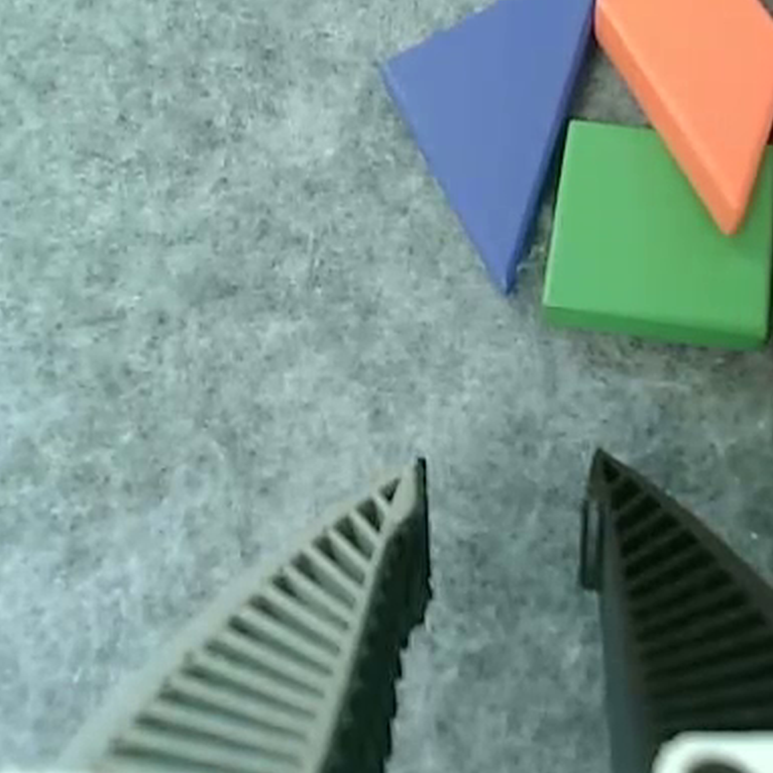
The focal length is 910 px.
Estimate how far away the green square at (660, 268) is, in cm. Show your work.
Real size: about 2.7 cm
Opposite edges: (651, 338), (675, 168)
Size in pixels = sqrt((675 - 651)^2 + (338 - 168)^2) = 172 px
Depth = focal length * real size / size in pixels = 910 * 2.7 / 172 = 14.3 cm
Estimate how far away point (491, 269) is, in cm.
14.5
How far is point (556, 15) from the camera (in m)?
0.153
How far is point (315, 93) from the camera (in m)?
0.158
